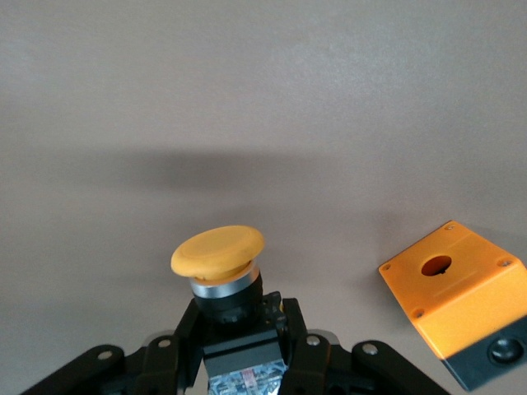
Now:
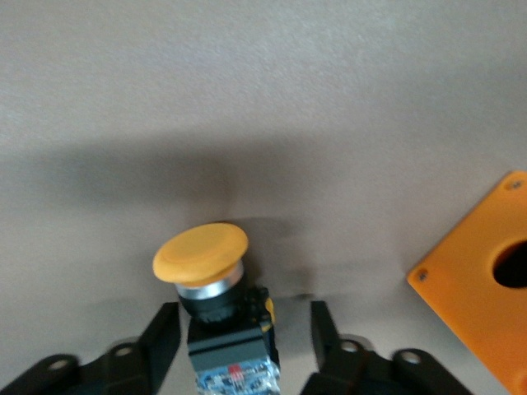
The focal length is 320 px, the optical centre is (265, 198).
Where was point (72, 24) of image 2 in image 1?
[236, 89]
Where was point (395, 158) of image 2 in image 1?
[386, 197]
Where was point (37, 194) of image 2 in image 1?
[186, 169]
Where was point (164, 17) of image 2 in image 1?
[283, 96]
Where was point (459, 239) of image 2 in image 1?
[413, 251]
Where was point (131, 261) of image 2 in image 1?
[224, 218]
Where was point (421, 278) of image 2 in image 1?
[386, 269]
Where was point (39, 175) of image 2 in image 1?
[191, 159]
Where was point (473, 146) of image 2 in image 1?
[432, 200]
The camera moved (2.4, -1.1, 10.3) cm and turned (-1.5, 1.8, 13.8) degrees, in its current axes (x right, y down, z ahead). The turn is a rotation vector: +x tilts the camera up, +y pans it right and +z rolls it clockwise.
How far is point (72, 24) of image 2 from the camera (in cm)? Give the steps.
Match in image 1: (236, 89)
Lens distortion: small
Without the rotation = (236, 89) rotated by (1.5, -1.8, -13.8) degrees = (199, 91)
Parallax in x = 199 - 72 = 127 px
Pixels from centre = 199 - 265 = -66 px
Depth = (focal length * move right - pixels from centre * move ahead) / parallax = (320 * 2.4 - (-66) * 10.3) / 127 = (768 - (-679.8)) / 127 = 1447.8 / 127 = 11.4 cm
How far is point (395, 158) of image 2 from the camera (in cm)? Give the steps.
Match in image 1: (386, 197)
Lens distortion: small
Without the rotation = (386, 197) rotated by (1.5, -1.8, -13.8) degrees = (370, 161)
Parallax in x = 370 - 395 = -25 px
Pixels from centre = 370 - 265 = 105 px
Depth = (focal length * move right - pixels from centre * move ahead) / parallax = (320 * 2.4 - 105 * 10.3) / (-25) = (768 - 1081.5) / (-25) = -313.5 / (-25) = 12.5 cm
